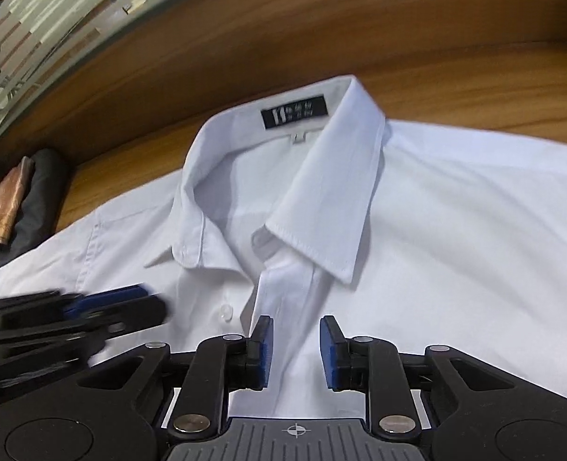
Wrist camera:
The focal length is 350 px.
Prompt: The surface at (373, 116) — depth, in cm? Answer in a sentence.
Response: The surface at (373, 116) is at a depth of 20.7 cm.

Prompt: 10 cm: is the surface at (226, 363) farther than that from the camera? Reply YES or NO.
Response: NO

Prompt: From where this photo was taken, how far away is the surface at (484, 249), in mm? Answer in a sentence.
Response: Seen from the camera, the surface at (484, 249) lies at a depth of 144 mm.

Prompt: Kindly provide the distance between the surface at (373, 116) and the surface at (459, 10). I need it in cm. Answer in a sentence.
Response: The direct distance between the surface at (373, 116) and the surface at (459, 10) works out to 14.2 cm.

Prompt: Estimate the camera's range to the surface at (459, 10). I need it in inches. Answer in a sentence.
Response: Measured from the camera, the surface at (459, 10) is 8.7 in away.

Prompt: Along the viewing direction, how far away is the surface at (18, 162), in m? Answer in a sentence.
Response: Relative to the camera, the surface at (18, 162) sits at a depth of 0.453 m.

